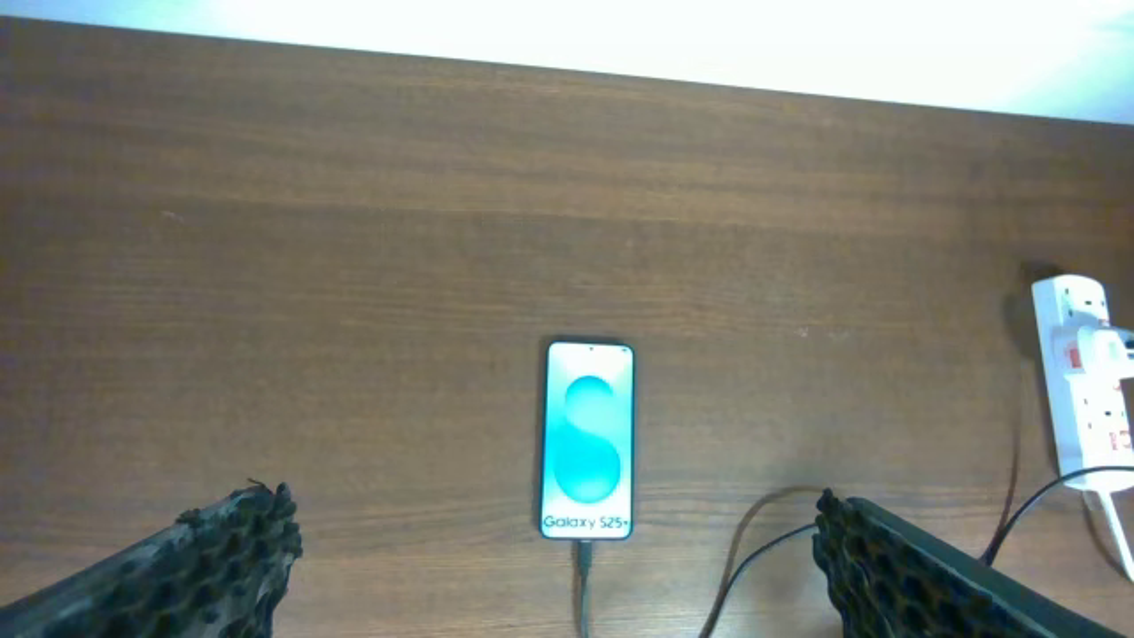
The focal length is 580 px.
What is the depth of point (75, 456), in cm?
41.7
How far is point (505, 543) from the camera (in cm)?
45.6
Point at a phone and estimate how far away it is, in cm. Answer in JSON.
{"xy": [589, 410], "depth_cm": 48.0}
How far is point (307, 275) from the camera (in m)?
0.470
